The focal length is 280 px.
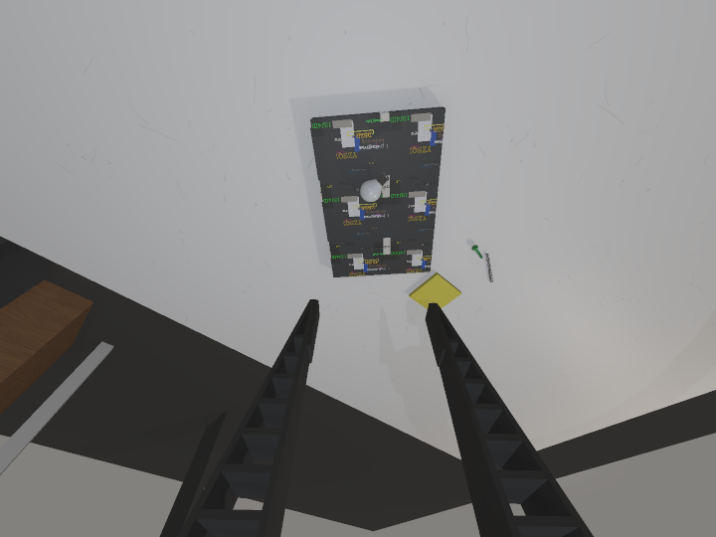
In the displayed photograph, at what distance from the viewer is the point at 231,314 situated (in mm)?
516

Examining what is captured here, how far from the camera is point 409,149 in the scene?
1.105 feet

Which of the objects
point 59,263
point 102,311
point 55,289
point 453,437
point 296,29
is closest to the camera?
point 296,29

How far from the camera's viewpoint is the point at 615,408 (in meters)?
0.71

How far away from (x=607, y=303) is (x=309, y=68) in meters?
0.61

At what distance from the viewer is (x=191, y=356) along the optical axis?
81.41 inches

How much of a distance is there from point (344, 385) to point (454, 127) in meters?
0.56

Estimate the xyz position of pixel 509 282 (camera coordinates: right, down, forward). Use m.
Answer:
(0.260, 0.025, 0.474)

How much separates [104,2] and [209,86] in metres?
0.11

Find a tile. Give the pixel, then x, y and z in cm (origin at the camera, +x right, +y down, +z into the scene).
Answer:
(435,291), at (13.3, 4.0, 47.7)

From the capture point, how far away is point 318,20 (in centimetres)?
28.0

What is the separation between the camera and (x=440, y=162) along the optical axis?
34.7cm

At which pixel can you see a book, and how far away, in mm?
(403, 200), 374 mm

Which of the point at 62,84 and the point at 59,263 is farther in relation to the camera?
the point at 59,263

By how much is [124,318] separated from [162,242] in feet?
6.31

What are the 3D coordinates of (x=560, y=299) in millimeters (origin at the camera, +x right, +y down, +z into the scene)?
(363, 56, 496)

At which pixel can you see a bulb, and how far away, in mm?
[373,188], 340 mm

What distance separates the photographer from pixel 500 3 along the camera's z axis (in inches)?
10.76

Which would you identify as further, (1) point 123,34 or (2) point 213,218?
(2) point 213,218

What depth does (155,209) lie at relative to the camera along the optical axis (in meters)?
0.40
